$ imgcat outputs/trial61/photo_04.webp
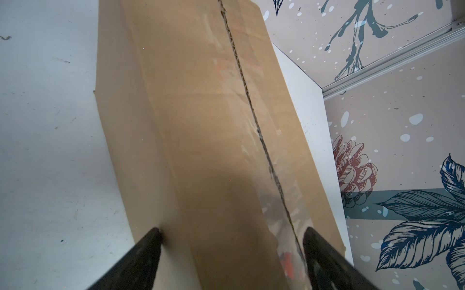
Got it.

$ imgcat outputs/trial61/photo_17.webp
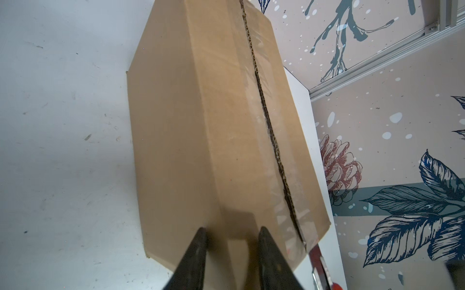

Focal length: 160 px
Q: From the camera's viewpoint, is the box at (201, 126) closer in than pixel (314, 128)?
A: Yes
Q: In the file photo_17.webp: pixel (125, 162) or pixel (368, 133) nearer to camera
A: Pixel (125, 162)
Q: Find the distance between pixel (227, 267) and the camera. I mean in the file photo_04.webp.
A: Approx. 7.4cm
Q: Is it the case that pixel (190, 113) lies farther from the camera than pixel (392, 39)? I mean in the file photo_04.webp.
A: No
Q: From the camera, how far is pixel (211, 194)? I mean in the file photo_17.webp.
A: Approx. 8.5cm
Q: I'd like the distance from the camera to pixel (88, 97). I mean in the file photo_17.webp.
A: Approx. 19.6cm
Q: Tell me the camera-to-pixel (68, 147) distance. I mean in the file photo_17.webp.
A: Approx. 17.3cm
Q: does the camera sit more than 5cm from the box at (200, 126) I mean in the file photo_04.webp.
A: Yes
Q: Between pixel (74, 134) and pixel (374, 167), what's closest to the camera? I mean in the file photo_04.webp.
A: Pixel (74, 134)
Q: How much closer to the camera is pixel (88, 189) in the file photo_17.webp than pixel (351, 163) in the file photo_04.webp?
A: 45.9cm
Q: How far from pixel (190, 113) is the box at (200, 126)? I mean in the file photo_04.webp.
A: Approx. 0.8cm
